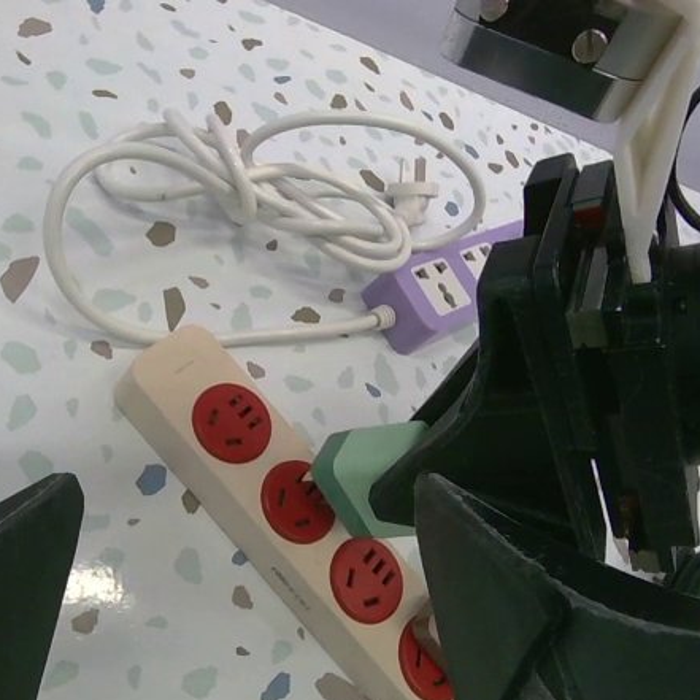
**Question:** If the beige power strip near (186,396) were pushed sideways toward the image's middle, would it go right or left?
**Answer:** Right.

**Question:** Suppose I rotate this shot 90° counterclockwise to make it portrait. Will the purple power strip near (430,294) sit lower or higher in the frame than the beige power strip near (186,396)?
**Answer:** Higher.

